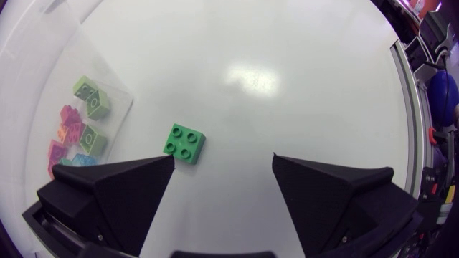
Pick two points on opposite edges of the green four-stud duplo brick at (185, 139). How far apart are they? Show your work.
Physical span ≈ 3.0 cm
Edge pixels: (178, 158), (190, 129)
Span in the image = sqrt((190 - 178)^2 + (158 - 129)^2) = 31 px
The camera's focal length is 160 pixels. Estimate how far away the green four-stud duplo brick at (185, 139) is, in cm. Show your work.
Depth = focal length * physical span / span in the image = 160 * 3.0 / 31 = 15.5 cm
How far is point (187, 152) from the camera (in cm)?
14.9
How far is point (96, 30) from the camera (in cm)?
27.3
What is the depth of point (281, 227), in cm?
13.3
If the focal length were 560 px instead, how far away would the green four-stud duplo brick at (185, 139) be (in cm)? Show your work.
Depth = focal length * physical span / span in the image = 560 * 3.0 / 31 = 54.2 cm
